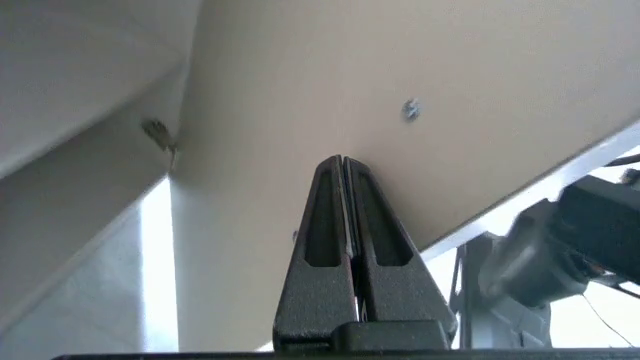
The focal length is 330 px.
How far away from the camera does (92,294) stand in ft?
2.02

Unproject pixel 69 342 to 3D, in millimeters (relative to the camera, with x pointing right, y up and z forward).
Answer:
(-441, -279, 568)

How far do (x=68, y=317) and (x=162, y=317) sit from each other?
15.9 centimetres

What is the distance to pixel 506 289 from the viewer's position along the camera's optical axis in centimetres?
38.6

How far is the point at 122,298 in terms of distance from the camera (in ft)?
2.10

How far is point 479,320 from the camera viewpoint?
0.37m

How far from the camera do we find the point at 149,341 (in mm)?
637

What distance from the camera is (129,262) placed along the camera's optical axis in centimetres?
68.8

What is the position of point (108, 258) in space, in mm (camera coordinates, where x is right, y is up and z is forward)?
(-438, -153, 670)

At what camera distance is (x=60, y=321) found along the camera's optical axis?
0.57m

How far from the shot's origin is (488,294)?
38.7cm

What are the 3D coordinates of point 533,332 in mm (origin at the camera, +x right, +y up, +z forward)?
(247, -171, 372)

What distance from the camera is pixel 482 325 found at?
367 mm
